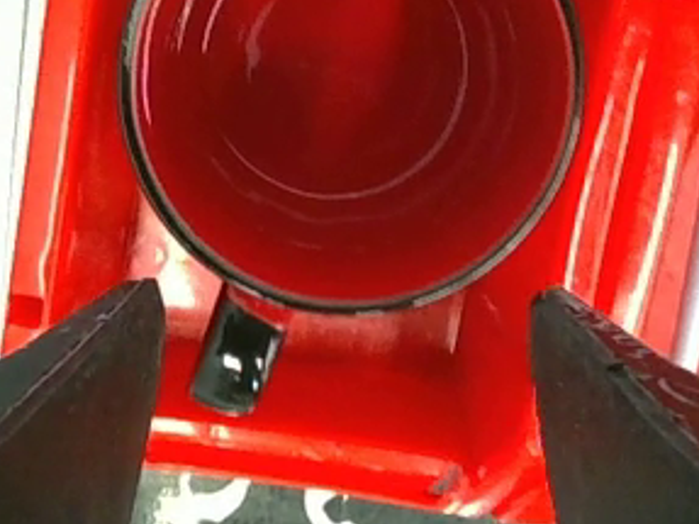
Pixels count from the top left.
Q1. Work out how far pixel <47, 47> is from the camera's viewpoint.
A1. 0.181 meters

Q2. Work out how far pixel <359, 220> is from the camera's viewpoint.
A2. 0.248 meters

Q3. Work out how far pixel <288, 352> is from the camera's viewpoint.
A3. 0.277 meters

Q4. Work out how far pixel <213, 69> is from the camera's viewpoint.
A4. 0.245 meters

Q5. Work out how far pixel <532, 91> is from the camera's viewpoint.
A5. 0.203 meters

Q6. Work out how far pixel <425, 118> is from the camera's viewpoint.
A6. 0.255 meters

